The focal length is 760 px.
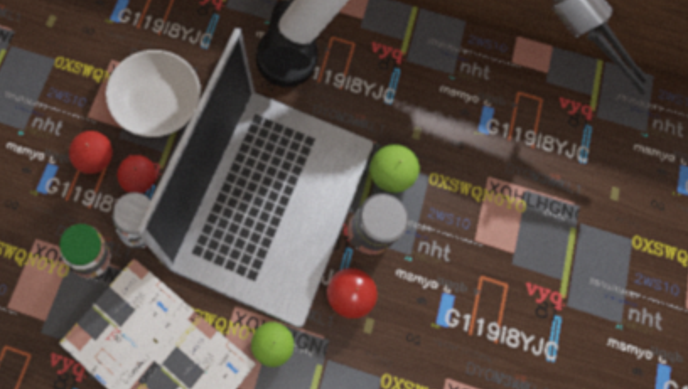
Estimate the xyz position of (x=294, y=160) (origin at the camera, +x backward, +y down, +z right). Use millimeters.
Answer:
(-1279, -56, -84)

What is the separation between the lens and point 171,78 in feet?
4.21

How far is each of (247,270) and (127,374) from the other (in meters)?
0.24

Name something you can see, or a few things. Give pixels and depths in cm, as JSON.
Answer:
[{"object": "can", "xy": [378, 224], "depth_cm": 117.2}, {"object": "jar", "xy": [130, 218], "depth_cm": 110.9}, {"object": "bowl", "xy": [152, 93], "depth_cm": 127.4}]

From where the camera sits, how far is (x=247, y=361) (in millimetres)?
1159

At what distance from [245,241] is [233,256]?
3.1 centimetres

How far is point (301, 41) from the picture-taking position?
1196 mm

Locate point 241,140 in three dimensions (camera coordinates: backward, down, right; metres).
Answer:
(-1.272, -0.089, -0.172)

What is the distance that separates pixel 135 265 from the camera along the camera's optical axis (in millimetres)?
1165

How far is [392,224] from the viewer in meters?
1.18

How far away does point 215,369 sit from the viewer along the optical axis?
1147mm

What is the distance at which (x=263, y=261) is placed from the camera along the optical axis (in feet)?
4.02

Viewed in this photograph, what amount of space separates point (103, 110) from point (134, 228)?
26.4 cm

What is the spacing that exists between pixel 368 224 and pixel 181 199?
282 millimetres

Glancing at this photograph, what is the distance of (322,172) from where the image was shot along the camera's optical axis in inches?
50.47
